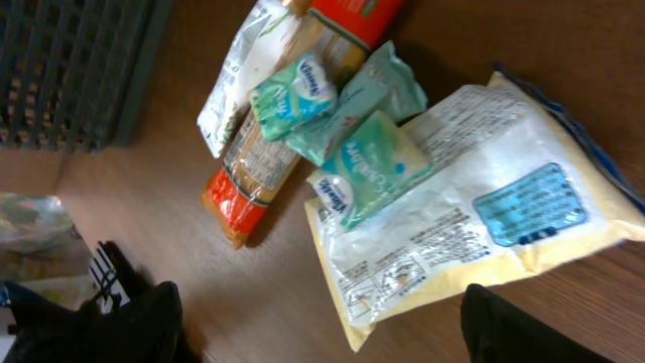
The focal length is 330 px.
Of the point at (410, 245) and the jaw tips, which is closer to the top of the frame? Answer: The point at (410, 245).
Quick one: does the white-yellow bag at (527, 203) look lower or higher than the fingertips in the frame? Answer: Higher.
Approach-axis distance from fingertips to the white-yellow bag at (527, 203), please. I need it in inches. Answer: 4 inches.
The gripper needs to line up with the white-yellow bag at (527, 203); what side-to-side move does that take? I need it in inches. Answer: Right 5 inches.
